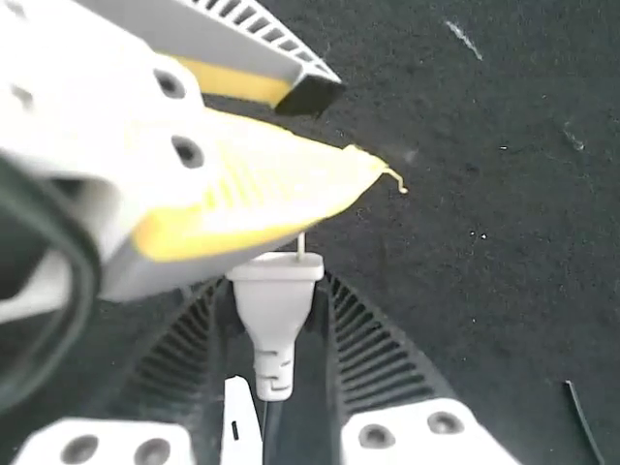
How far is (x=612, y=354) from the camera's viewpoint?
227mm

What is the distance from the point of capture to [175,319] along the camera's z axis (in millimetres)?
102

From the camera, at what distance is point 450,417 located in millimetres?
78

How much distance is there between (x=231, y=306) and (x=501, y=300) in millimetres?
161

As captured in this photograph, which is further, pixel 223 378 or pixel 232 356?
pixel 232 356

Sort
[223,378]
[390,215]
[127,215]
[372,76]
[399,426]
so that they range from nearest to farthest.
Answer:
[127,215] → [399,426] → [223,378] → [390,215] → [372,76]

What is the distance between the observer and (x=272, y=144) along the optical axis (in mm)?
78

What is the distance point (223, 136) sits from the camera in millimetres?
71

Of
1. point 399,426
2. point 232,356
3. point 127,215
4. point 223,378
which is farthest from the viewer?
point 232,356

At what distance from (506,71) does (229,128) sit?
0.26m

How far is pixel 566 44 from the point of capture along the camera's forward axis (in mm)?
304

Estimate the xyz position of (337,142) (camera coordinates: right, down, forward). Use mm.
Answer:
(18, -44, 232)

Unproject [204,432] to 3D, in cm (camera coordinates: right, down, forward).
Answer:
(-1.8, 3.7, 8.0)

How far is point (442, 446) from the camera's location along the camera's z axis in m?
0.07

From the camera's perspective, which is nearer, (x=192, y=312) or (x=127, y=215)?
(x=127, y=215)

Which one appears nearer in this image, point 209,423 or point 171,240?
point 171,240

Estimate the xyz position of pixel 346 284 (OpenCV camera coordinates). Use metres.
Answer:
(0.011, 0.016, 0.119)

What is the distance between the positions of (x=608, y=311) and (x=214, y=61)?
0.24 meters

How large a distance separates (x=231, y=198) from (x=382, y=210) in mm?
170

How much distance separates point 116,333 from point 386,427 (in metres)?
0.14

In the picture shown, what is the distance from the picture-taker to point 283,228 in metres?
0.07

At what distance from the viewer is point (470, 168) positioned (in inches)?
9.76
